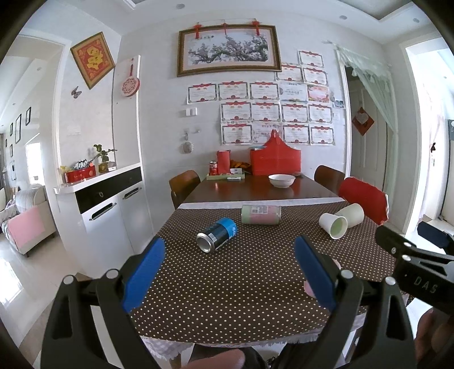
Does the cup near (334,224) sit sideways between the blue can near (218,233) and the image's left edge? Answer in JSON. Answer: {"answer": "no"}
If the cup near (334,224) and the blue can near (218,233) were accidentally swapped, on which side of the cup near (334,224) would the blue can near (218,233) then be, left or right? Answer in JSON. Answer: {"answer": "right"}
